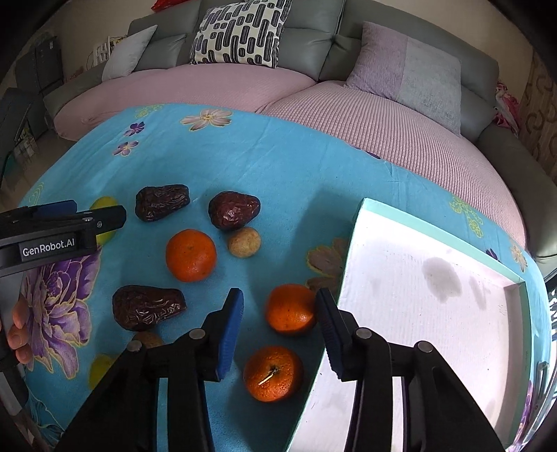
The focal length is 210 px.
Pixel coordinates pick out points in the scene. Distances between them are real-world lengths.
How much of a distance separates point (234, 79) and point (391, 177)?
1.608 ft

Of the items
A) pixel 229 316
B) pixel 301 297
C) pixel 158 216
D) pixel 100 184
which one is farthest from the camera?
pixel 100 184

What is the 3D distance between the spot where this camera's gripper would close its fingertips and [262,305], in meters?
0.021

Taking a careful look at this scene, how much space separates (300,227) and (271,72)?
63.2 cm

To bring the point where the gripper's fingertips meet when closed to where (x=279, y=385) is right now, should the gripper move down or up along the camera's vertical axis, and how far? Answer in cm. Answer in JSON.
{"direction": "down", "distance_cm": 4.0}

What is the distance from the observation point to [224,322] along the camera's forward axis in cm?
8.6

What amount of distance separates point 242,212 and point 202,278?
2.37 inches

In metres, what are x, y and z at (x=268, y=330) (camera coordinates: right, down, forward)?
(-0.006, 0.061, 0.134)

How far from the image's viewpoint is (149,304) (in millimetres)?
115

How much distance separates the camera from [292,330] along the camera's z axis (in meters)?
0.119

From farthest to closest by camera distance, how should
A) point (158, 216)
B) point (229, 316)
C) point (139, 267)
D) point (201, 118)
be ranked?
point (201, 118) → point (158, 216) → point (139, 267) → point (229, 316)

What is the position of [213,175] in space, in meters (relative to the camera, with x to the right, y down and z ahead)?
(-0.068, -0.069, 0.214)

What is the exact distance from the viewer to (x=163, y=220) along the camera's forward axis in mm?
177

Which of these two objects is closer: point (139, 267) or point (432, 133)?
point (139, 267)

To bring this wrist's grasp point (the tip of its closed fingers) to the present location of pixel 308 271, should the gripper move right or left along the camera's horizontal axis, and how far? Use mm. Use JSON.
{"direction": "right", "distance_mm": 23}

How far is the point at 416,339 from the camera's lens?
128 millimetres

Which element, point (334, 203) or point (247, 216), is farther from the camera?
point (334, 203)

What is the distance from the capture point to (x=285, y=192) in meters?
0.207

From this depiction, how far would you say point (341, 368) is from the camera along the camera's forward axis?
6.6 cm

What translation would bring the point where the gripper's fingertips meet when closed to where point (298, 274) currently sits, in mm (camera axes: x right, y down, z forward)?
(15, -10, 31)

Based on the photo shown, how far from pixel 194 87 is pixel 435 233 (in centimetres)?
57.5

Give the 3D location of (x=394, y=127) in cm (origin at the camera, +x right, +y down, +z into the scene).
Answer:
(23.5, -22.5, 33.8)

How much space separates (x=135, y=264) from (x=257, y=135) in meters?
0.216

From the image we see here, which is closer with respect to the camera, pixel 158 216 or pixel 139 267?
pixel 139 267

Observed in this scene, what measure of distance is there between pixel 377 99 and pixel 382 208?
0.477 metres

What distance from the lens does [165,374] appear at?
62mm

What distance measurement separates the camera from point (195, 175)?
0.696 ft
